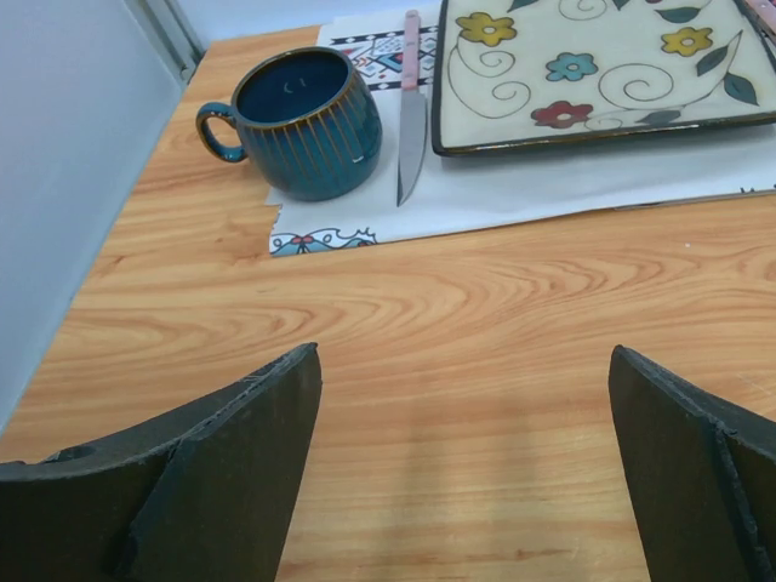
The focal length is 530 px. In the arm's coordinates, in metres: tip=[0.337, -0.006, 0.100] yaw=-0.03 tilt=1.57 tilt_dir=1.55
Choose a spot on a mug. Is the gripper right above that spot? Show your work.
Mug: pixel (313, 150)
Spot straight below the gripper: (500, 472)
Offset right in the picture ~ -0.095 m
Offset up in the picture ~ 0.171 m
Picture right, in the arm's axes = (cos(yaw), sin(yaw)) = (cos(-0.03), sin(-0.03)) = (1.000, -0.030)
Picture up, in the arm's axes = (-sin(yaw), cos(yaw)) = (0.030, 1.000)
Move = offset right * picture right + offset up * picture up = -0.095 * (1.000, -0.030) + 0.171 * (0.030, 1.000) = (-0.090, 0.174) m
Target = tip + move = (0.337, -0.006) + (-0.090, 0.174) = (0.247, 0.168) m
Distance to move = sqrt((-0.090)**2 + 0.174**2) = 0.196 m
Lined up (within 0.02 m)? 0.196 >= 0.02, so no
